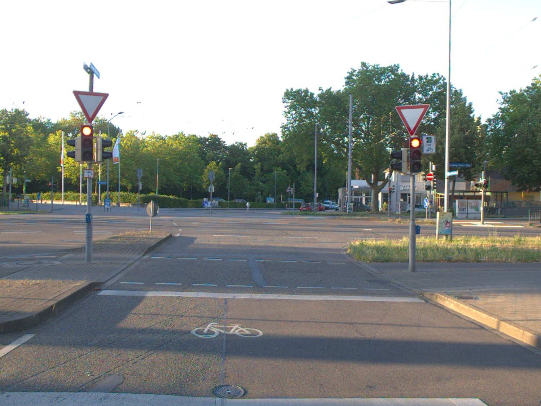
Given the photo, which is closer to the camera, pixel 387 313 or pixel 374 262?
pixel 387 313

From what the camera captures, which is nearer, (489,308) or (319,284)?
(489,308)

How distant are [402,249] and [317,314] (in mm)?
10052

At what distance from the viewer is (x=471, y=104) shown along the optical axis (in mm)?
60042

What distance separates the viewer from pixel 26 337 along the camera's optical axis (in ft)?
21.4

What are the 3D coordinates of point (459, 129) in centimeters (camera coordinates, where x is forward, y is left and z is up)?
(5936, -1911, 715)

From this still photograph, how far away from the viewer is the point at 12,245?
1875 centimetres

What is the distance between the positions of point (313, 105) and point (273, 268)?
176 ft

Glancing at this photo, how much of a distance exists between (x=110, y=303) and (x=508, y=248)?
48.0 feet

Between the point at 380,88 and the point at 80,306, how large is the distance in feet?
194

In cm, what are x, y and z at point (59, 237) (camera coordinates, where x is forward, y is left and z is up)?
(2249, 822, -126)

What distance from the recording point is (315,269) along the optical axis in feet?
47.3

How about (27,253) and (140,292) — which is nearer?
(140,292)

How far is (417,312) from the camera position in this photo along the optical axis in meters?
8.81

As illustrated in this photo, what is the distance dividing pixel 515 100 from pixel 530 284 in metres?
67.8

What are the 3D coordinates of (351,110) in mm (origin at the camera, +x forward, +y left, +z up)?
(60466, -8392, 9137)

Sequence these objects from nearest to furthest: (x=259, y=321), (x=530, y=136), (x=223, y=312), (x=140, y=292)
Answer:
(x=259, y=321) < (x=223, y=312) < (x=140, y=292) < (x=530, y=136)

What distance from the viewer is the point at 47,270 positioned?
12.5 m

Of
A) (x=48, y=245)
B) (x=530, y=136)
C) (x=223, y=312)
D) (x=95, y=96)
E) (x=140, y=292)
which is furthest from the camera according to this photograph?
(x=530, y=136)

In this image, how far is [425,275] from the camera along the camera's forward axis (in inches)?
531

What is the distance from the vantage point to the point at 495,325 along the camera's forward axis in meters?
7.92

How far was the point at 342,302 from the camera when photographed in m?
9.55

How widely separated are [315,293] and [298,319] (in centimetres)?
252
